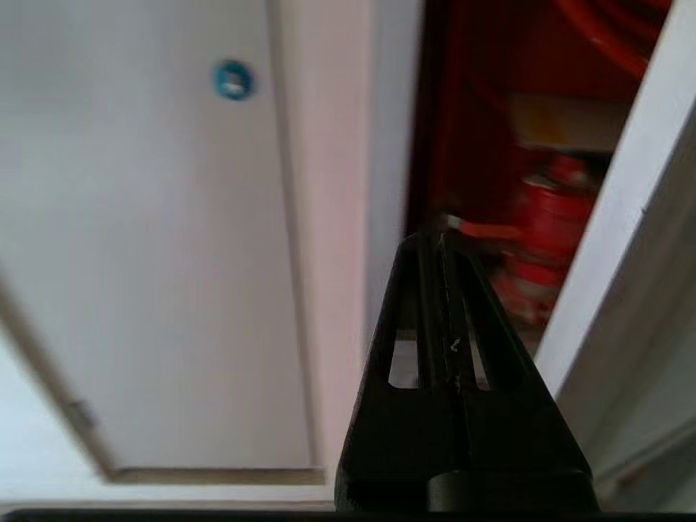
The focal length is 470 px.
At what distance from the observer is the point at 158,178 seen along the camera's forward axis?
0.74 metres

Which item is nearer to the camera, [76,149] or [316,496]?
[76,149]

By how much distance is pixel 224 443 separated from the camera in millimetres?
1204

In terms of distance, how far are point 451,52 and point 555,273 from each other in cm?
30.5

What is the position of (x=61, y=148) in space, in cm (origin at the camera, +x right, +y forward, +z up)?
(-41.0, 71.7, 16.2)

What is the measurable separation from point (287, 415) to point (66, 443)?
521 mm

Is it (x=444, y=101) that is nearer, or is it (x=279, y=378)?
(x=444, y=101)

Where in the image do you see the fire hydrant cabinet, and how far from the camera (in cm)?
(501,109), 56.4 cm

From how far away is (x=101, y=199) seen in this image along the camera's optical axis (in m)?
0.77

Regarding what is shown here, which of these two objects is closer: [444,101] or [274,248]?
[444,101]

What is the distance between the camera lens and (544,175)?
0.55 meters

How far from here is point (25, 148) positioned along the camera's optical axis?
72.2 centimetres

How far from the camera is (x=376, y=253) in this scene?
0.53 meters

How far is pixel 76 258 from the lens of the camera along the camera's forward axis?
84.6 cm

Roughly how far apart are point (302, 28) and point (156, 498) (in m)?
1.26

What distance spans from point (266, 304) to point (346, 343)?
167mm

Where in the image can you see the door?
[626,217]

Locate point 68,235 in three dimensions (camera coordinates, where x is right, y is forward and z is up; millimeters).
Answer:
(-455, 815, 42)

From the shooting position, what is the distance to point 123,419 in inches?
45.21
